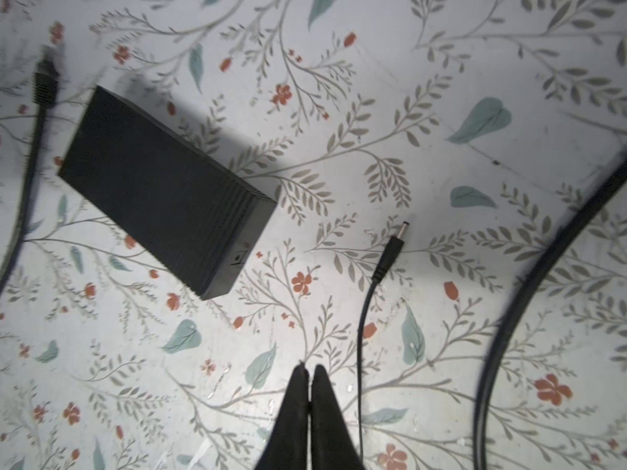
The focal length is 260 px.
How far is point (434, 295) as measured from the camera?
0.149m

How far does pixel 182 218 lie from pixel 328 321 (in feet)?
0.345

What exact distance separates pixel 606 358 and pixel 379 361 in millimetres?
107

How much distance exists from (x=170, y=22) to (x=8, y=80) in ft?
0.566

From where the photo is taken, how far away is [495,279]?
0.466 ft

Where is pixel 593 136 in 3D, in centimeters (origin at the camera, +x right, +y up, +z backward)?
(13.9, 4.6, -13.2)

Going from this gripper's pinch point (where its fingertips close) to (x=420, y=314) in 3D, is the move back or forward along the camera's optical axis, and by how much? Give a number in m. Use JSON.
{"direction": "forward", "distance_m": 0.055}

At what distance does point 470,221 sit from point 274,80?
144 millimetres

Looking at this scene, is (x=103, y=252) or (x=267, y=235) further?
(x=103, y=252)

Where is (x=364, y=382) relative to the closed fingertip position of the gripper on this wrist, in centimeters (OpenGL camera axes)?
(3.2, -3.3, -6.2)

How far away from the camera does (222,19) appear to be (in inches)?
7.04

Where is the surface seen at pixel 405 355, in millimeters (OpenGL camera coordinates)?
(52, -64, -152)

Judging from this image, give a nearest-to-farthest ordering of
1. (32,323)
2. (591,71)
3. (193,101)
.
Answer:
1. (591,71)
2. (193,101)
3. (32,323)

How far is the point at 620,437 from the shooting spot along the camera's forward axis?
0.428 ft

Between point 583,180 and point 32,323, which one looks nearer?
point 583,180

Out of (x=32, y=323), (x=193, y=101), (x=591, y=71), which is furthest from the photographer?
(x=32, y=323)

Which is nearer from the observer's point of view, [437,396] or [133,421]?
[437,396]

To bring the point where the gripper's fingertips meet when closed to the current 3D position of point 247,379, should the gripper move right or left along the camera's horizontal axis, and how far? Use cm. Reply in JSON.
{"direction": "left", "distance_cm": 4.1}

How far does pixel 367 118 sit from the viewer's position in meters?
0.157

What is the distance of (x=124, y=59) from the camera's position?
7.80 inches

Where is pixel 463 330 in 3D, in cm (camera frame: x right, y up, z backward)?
(8.1, -4.8, -14.6)

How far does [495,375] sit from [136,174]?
0.752 feet

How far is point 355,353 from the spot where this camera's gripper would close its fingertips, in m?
0.071

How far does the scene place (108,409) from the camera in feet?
0.661

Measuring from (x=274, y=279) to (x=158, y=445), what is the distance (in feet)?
0.475

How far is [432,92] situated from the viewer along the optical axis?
0.149 meters

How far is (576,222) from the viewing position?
13.1 centimetres
